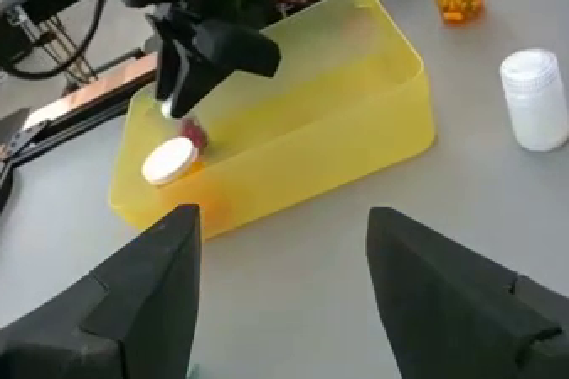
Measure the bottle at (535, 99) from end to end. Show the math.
Actual size ≈ 6.6 cm
Endpoints: (525, 51), (547, 150)
Size in pixels = √((547 - 525)² + (150 - 51)²) = 101 px
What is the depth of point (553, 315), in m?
0.063
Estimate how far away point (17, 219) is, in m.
0.600
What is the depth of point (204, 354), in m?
0.349
